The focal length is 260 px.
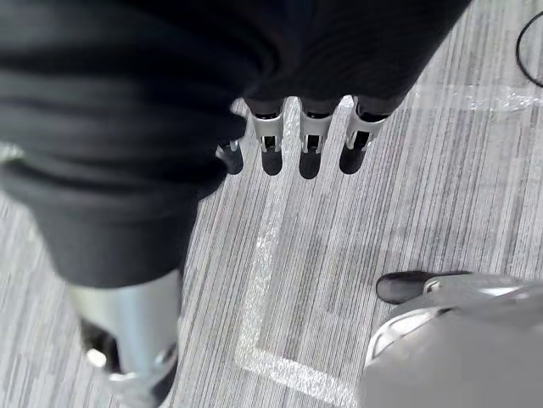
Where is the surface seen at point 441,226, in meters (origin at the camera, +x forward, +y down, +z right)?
(0.504, 0.026, 0.346)

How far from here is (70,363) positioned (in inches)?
29.63

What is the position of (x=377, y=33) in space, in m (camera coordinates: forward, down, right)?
(0.067, -0.047, 0.029)

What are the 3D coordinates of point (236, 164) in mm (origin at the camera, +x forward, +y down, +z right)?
(175, -33, -20)

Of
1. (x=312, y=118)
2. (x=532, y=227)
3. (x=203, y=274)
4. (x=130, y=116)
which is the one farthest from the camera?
(x=203, y=274)

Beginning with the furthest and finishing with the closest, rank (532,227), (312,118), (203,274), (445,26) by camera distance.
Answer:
(203,274), (532,227), (312,118), (445,26)

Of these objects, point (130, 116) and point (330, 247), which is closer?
point (130, 116)

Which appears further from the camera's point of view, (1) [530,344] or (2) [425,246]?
(2) [425,246]

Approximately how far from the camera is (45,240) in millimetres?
57

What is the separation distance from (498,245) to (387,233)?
0.194m

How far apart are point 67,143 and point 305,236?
1.794 ft

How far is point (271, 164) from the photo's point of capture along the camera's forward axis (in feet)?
0.597

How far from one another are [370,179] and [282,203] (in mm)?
196

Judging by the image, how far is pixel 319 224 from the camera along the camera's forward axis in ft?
1.849

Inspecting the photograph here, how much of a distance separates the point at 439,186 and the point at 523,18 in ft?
1.258

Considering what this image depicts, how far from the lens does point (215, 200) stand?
0.657m

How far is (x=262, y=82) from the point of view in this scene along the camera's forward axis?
7.2 centimetres

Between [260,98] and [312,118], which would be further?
[312,118]

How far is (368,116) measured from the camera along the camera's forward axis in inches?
4.95

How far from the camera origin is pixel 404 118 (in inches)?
21.44

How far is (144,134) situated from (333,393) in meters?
0.635

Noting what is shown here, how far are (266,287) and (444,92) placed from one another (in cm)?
56.1

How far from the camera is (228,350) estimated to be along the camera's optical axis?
603 millimetres
